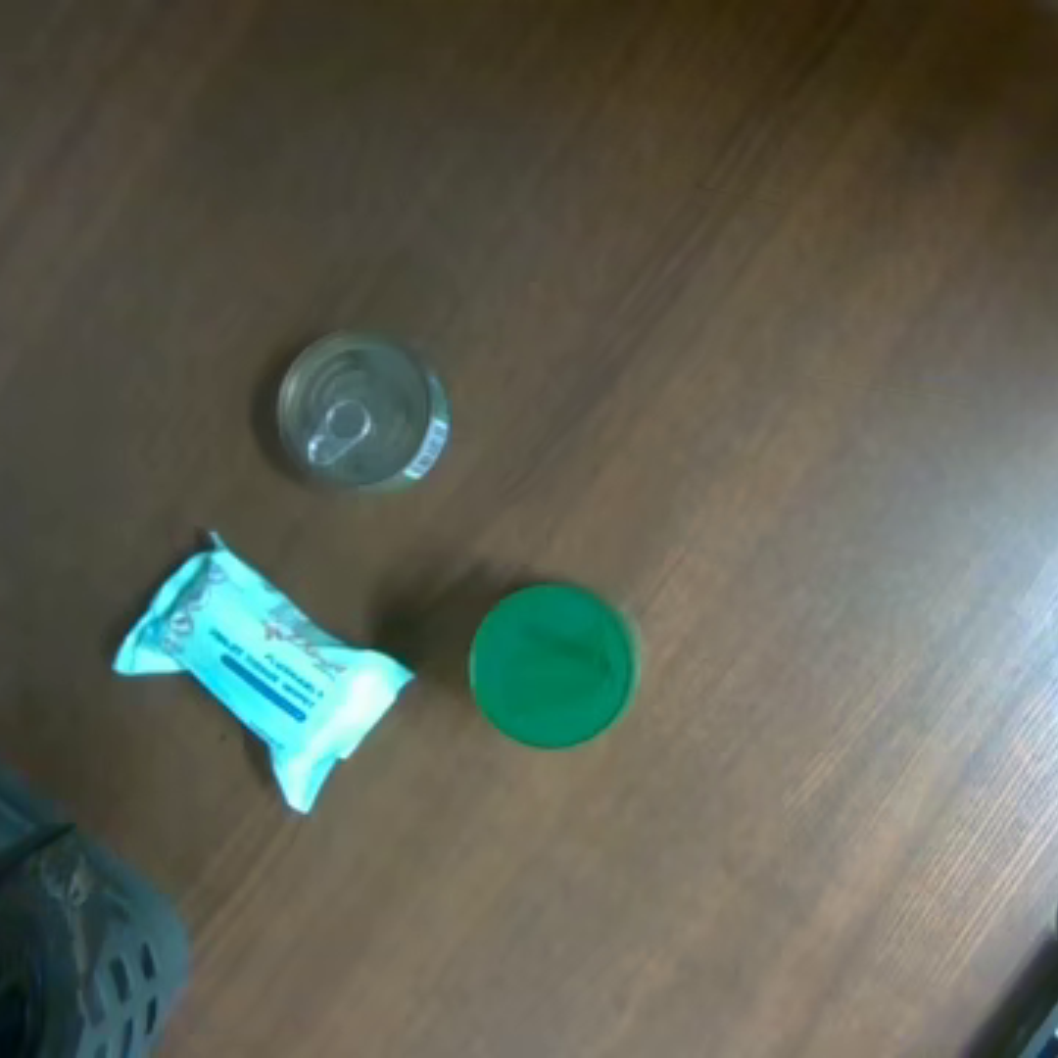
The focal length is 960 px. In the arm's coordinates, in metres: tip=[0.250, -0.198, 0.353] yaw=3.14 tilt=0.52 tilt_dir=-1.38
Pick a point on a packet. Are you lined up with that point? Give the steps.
Packet: at (310, 689)
Spot straight below the gripper: (672, 659)
Offset right in the picture ≈ -0.165 m
Offset up in the picture ≈ -0.014 m
Picture right, in the arm's axes = (cos(yaw), sin(yaw)) = (cos(3.14), sin(3.14)) = (-1.000, 0.002)
Picture up, in the arm's axes = (-sin(yaw), cos(yaw)) = (-0.002, -1.000)
Move = offset right * picture right + offset up * picture up = -0.165 * (-1.000, 0.002) + (-0.014) * (-0.002, -1.000) = (0.165, 0.014) m
Goal = tip + move = (0.250, -0.198) + (0.165, 0.014) = (0.415, -0.184) m
Distance to move = sqrt(0.165^2 + 0.014^2) = 0.166 m
Lined up (within 0.02 m)? 0.166 >= 0.02, so no
